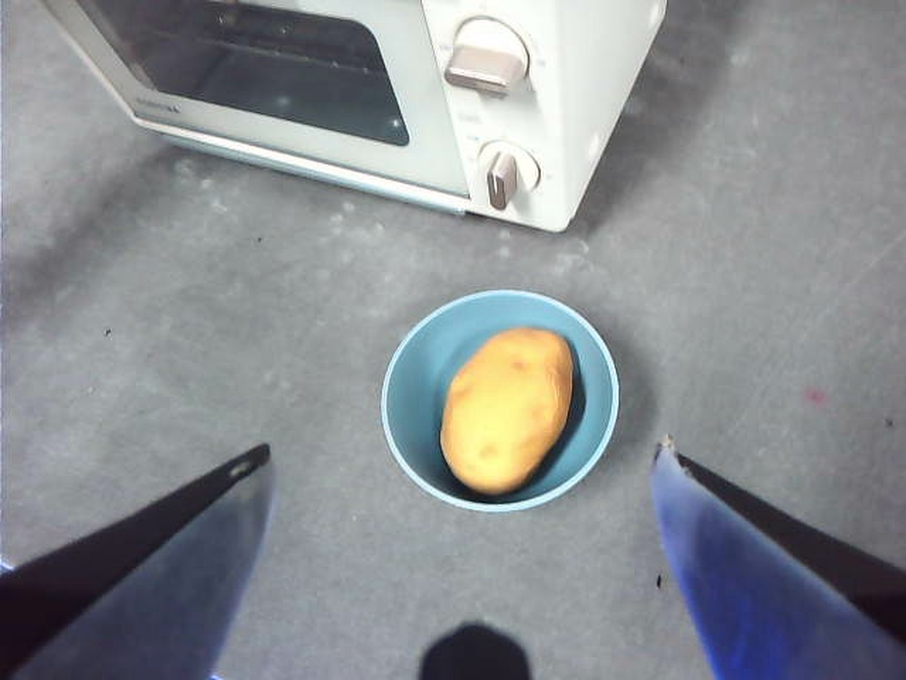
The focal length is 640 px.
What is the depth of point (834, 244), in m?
0.390
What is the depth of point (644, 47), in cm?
43.5
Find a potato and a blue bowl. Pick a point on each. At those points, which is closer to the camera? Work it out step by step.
Potato: at (511, 393), depth ≈ 32.1 cm
Blue bowl: at (442, 343), depth ≈ 36.3 cm
Compare the depths: 32.1 < 36.3
Answer: potato
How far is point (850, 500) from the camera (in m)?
0.322
